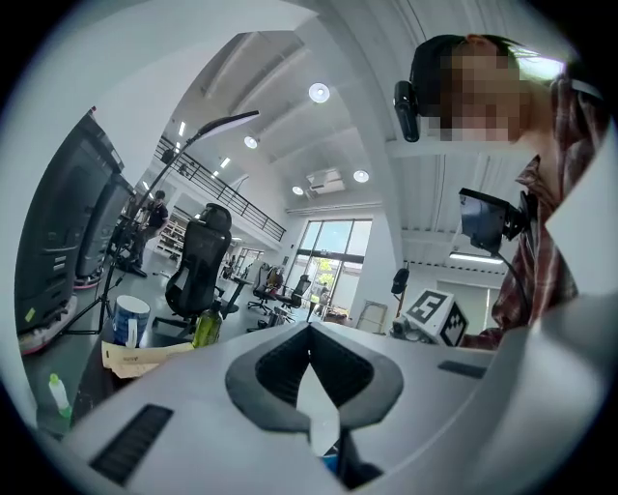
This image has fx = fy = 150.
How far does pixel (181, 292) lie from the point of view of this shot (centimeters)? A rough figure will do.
81 centimeters
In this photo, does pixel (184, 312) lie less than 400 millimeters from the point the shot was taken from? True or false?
false
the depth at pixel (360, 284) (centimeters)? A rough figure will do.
466 centimeters
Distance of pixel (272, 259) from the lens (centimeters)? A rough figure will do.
732 centimeters
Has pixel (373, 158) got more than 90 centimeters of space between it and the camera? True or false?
true
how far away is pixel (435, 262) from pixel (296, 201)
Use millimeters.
6658 millimeters
